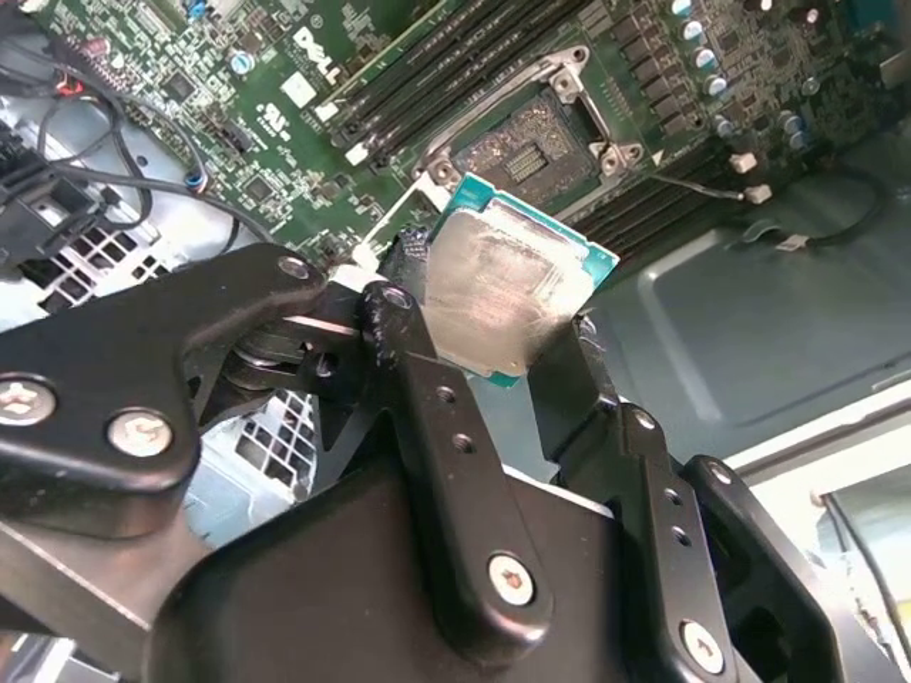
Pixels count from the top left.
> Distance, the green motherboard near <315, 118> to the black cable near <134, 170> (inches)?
Around 3.8 in.
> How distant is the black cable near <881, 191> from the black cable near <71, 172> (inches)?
Around 14.7 in.
